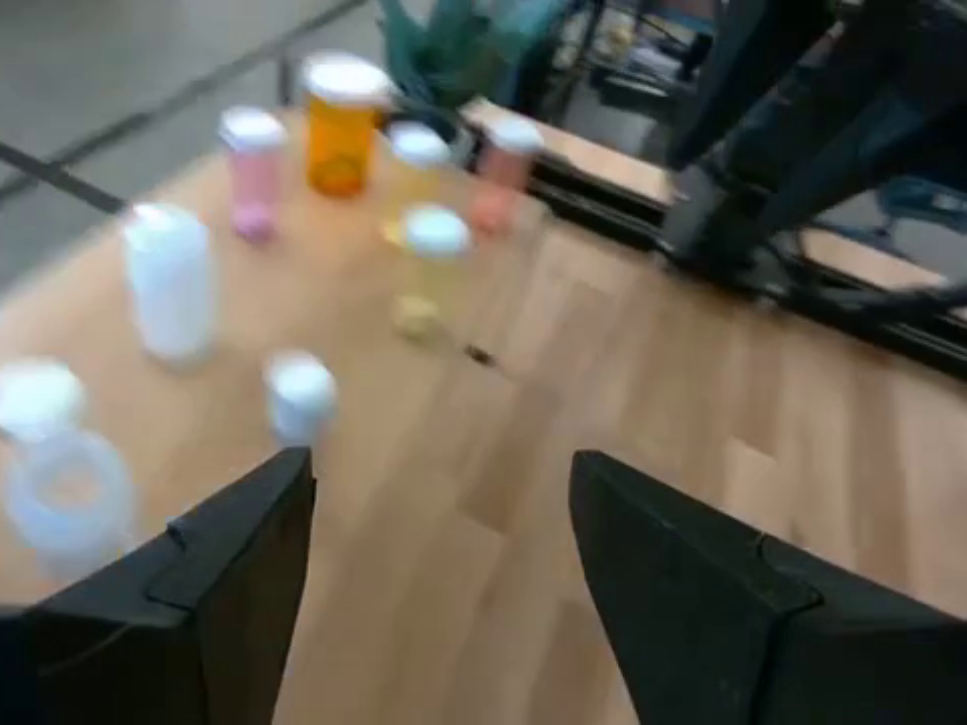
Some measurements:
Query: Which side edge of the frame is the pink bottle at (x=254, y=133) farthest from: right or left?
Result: right
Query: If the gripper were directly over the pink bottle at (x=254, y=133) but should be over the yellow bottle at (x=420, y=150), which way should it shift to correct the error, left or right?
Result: right
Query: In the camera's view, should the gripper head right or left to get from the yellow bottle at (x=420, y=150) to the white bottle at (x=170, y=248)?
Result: left
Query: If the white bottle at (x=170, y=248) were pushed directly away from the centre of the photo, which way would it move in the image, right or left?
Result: left
